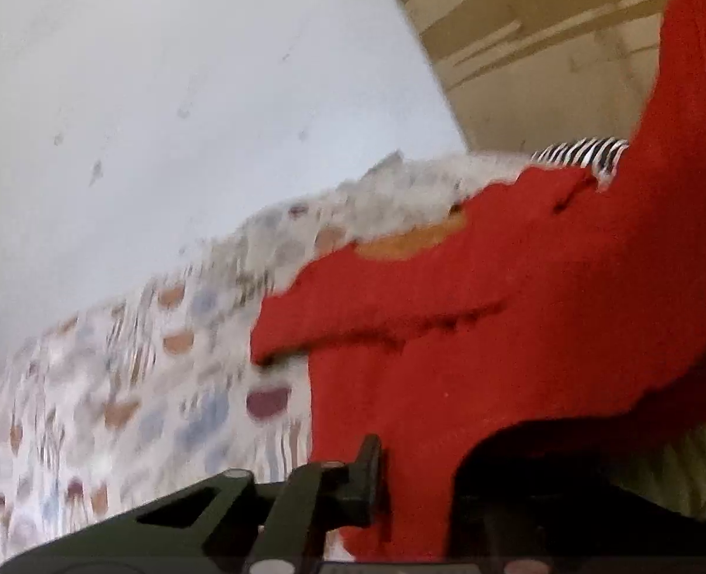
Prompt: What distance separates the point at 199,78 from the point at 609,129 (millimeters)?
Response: About 1435 mm

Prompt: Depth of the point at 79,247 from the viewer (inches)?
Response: About 58.1 in

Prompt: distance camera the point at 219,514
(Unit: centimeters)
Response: About 7.5 cm

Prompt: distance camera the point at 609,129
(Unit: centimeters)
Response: About 97.5 cm

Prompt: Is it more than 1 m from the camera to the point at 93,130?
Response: Yes

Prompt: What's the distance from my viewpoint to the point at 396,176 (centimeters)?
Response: About 90.4 cm

